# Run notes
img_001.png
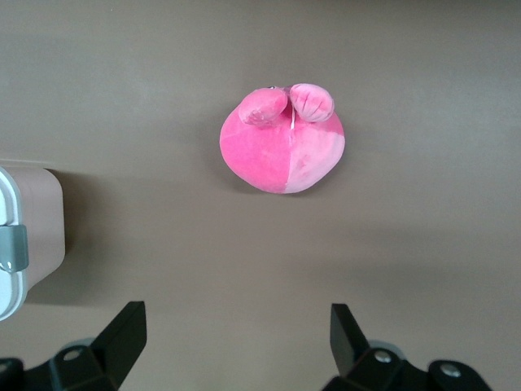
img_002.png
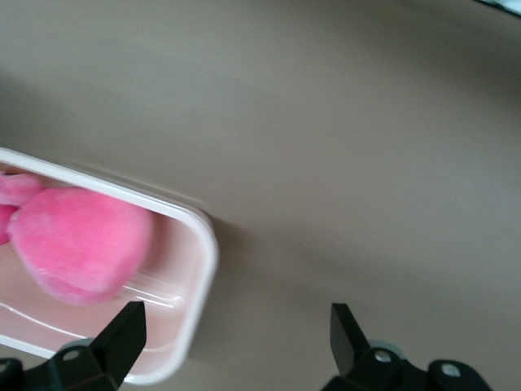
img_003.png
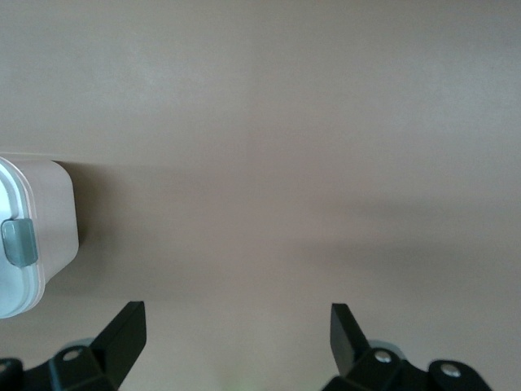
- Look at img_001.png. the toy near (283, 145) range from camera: 0.40 meters
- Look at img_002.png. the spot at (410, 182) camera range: 0.50 meters
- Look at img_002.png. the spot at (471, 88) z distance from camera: 0.49 meters
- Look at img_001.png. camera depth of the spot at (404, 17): 0.51 meters
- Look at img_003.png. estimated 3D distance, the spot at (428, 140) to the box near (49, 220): 0.61 meters
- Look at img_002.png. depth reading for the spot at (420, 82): 0.49 meters
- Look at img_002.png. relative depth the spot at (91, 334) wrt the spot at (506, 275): -0.07 meters
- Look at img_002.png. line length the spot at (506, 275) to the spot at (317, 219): 0.33 meters
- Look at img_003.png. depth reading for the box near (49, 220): 0.47 meters
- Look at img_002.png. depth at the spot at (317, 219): 0.51 meters
